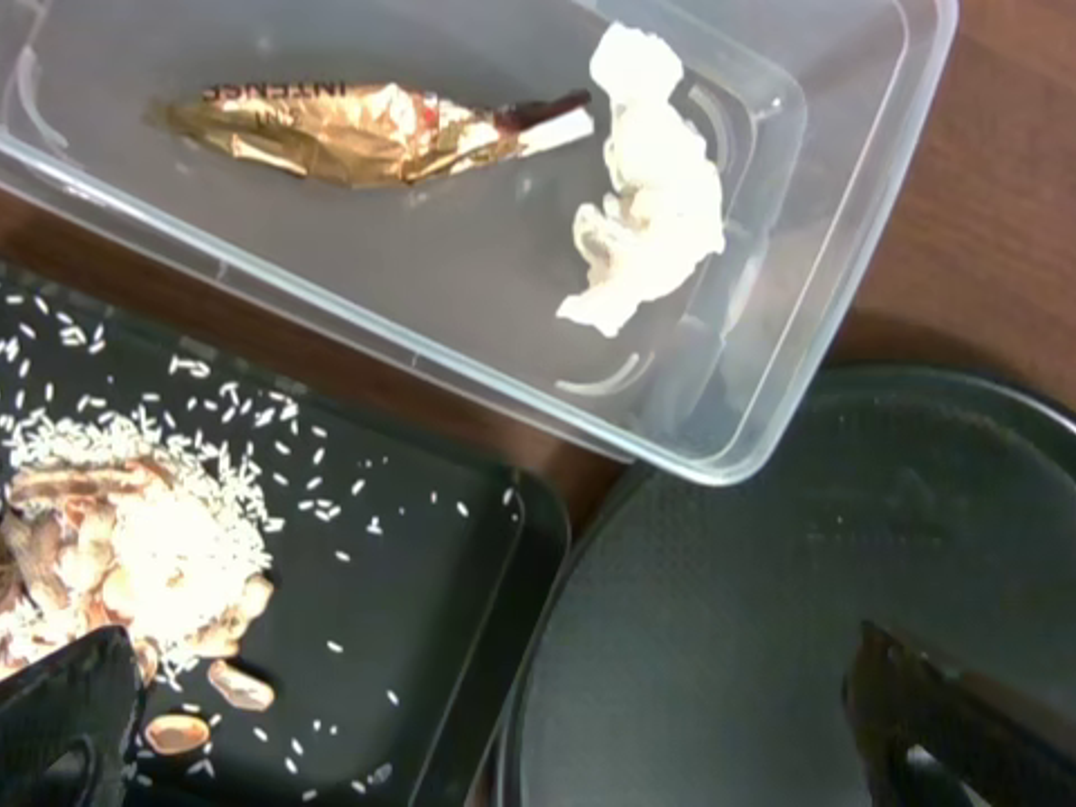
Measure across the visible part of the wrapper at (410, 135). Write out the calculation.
Physical size ≈ 15.8 cm
Edge pixels: (184, 135), (586, 135)
Size in pixels = 586 - 184 = 402 px
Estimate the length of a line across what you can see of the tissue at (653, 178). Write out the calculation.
Physical size ≈ 9.6 cm
Edge pixels: (636, 309), (671, 49)
Size in pixels = sqrt((671 - 636)^2 + (309 - 49)^2) = 262 px
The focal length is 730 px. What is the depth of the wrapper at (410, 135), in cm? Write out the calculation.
Depth = focal length * physical size / size in pixels = 730 * 15.8 / 402 = 28.7 cm
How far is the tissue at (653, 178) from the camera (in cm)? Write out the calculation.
Depth = focal length * physical size / size in pixels = 730 * 9.6 / 262 = 26.7 cm
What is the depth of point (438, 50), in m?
0.309
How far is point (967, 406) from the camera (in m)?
0.344
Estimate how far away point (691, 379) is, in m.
0.316
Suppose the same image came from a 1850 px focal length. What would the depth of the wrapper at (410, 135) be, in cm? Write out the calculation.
Depth = focal length * physical size / size in pixels = 1850 * 15.8 / 402 = 72.7 cm
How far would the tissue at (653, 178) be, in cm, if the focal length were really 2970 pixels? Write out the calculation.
Depth = focal length * physical size / size in pixels = 2970 * 9.6 / 262 = 108.8 cm
